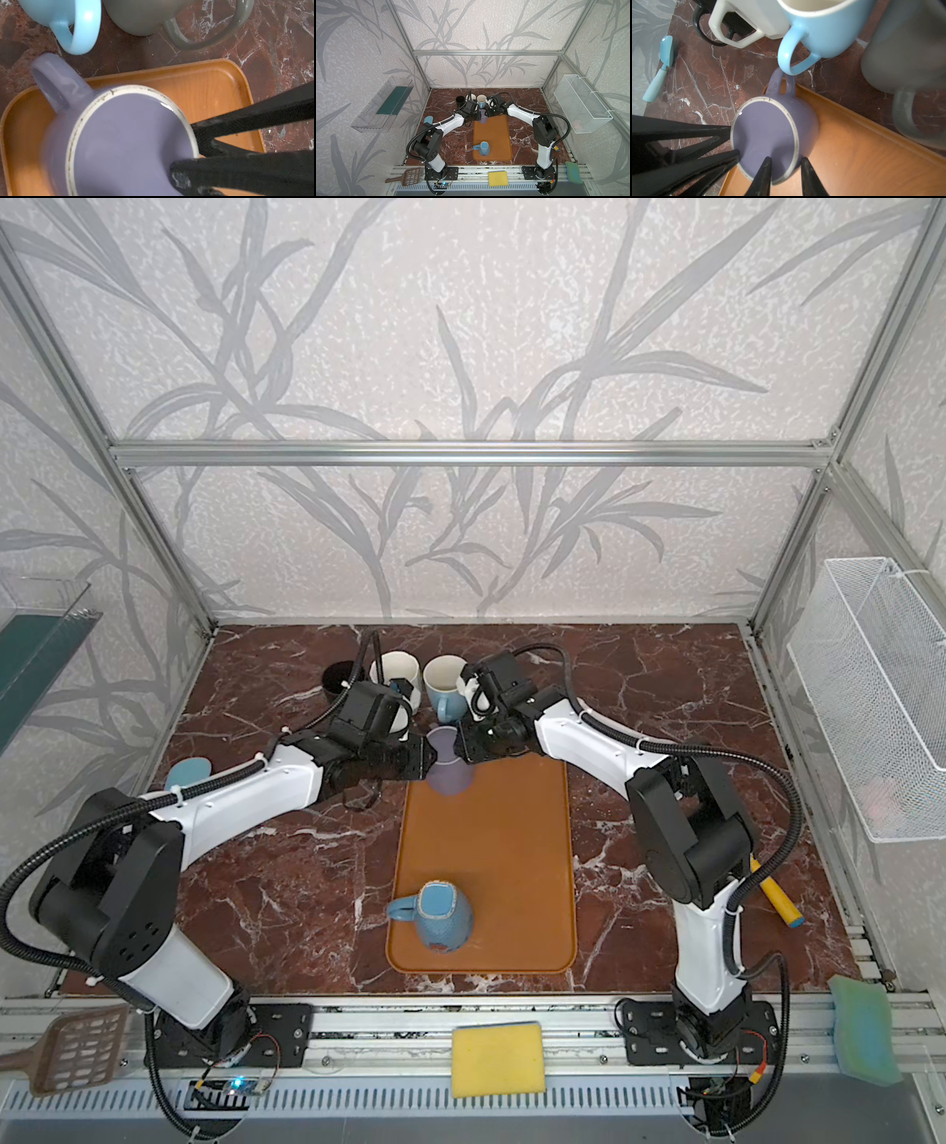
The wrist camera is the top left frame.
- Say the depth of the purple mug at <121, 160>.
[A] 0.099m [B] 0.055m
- [A]
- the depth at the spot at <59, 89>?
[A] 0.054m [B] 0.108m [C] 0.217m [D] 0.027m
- [B]
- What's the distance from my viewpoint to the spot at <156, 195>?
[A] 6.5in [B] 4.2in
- [B]
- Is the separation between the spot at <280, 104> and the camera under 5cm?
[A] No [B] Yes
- [A]
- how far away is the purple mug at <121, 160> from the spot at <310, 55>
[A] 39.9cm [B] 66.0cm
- [A]
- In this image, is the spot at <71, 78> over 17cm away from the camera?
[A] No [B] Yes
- [A]
